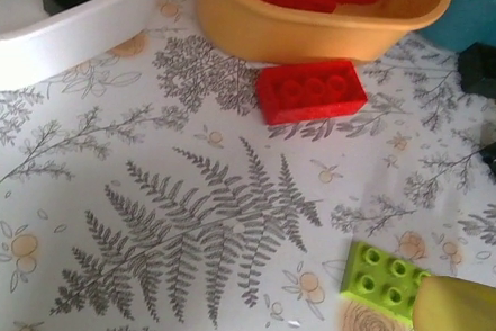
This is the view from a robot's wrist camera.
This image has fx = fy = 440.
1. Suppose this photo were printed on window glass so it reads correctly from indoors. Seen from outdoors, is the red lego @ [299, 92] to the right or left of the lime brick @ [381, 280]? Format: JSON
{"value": "right"}
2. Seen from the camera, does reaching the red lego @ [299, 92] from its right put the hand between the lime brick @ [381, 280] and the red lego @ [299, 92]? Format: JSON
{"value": "yes"}
